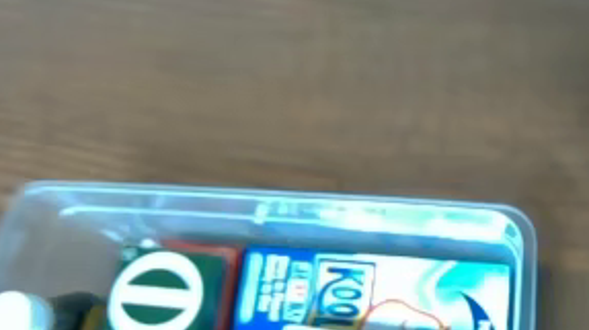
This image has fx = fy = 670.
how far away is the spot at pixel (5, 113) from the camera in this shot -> around 62.0 cm
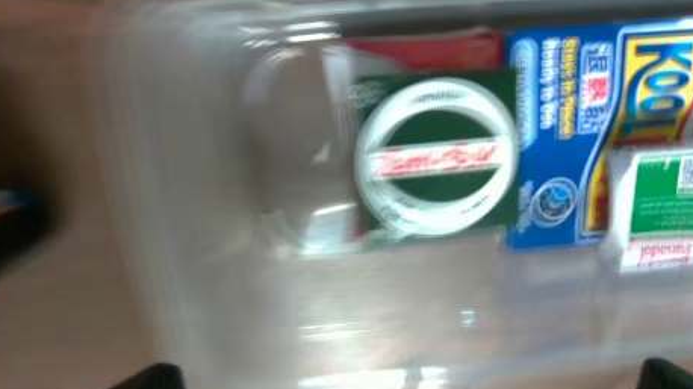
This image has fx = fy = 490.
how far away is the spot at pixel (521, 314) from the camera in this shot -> around 26.9 cm
